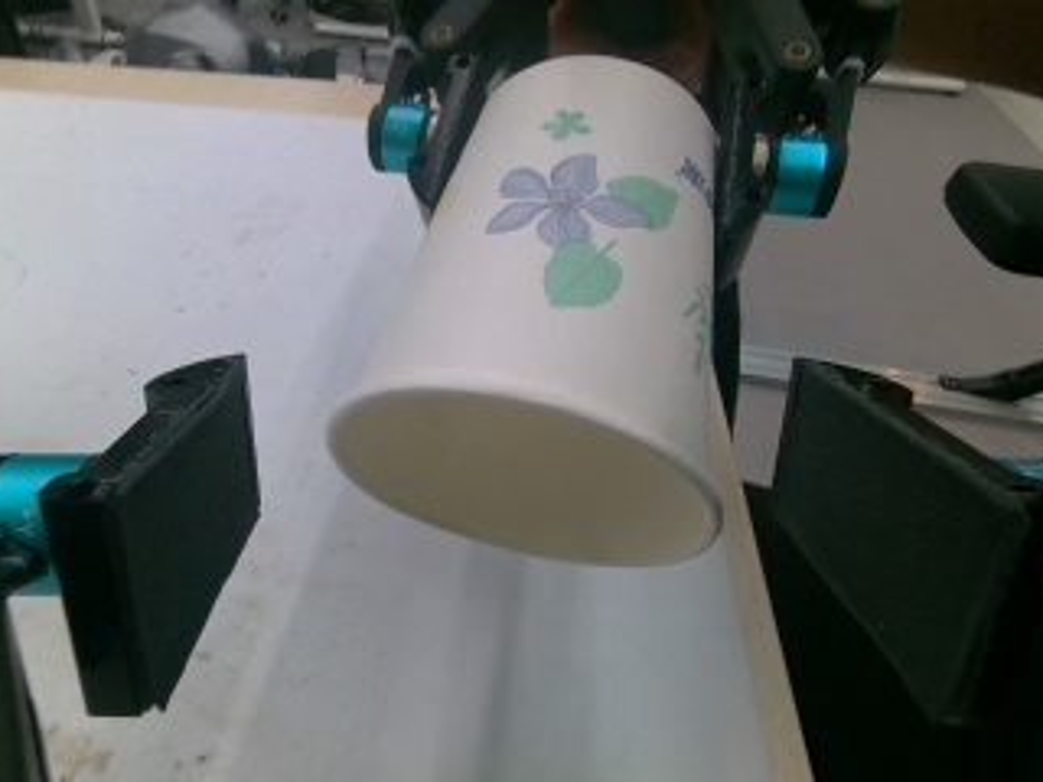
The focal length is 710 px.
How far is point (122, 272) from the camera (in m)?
0.331
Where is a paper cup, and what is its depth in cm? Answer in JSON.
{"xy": [523, 425], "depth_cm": 10.1}
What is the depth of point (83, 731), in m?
0.180
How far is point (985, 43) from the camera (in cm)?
26.4
